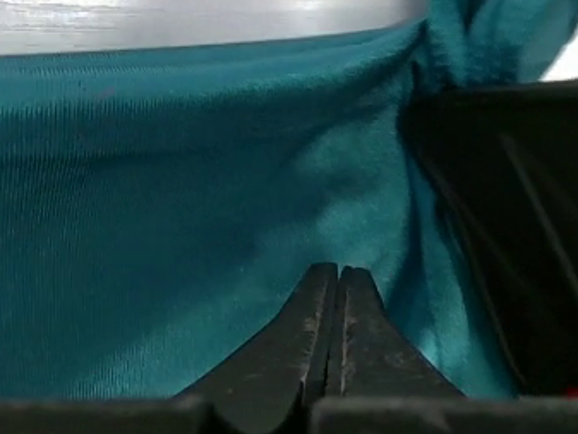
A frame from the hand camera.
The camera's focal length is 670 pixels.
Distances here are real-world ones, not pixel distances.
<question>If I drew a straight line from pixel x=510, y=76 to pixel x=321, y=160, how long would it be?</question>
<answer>Best guess: 4.8cm.</answer>
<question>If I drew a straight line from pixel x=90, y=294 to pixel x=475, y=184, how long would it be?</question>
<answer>Best guess: 8.4cm.</answer>
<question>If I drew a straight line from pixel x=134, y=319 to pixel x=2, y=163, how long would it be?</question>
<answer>Best guess: 4.5cm.</answer>
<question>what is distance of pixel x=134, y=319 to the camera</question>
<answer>It's about 14.9cm away.</answer>
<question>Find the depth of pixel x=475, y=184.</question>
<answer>I'd estimate 14.4cm.</answer>
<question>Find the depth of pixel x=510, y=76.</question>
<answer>About 14.9cm.</answer>
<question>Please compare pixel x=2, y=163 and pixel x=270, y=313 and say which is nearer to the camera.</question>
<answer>Pixel x=2, y=163.</answer>
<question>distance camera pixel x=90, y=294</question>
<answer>Roughly 14.0cm.</answer>
